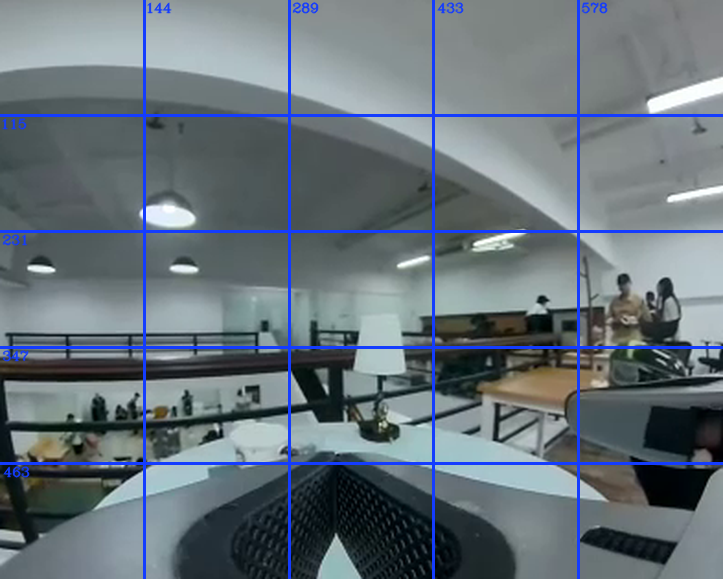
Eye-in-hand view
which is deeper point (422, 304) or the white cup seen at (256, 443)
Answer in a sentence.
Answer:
Point (422, 304) is further away.
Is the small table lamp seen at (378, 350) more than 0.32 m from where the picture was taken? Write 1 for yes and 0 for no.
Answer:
1
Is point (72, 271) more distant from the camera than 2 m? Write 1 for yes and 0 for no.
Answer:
1
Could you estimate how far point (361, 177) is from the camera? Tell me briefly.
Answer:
4.05 m from the camera.
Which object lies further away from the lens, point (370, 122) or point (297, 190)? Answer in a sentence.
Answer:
Point (297, 190) is the more distant one.
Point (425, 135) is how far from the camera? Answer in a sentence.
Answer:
It's roughly 1.58 m from the lens.
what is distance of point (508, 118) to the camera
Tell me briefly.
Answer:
Maybe 2.42 m.
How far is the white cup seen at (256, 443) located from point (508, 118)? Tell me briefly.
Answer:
Roughly 3.24 m.
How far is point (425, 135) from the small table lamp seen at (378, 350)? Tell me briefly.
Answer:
Roughly 1.40 m in a straight line.
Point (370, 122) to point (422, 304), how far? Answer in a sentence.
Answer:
My estimate is 6.39 m.
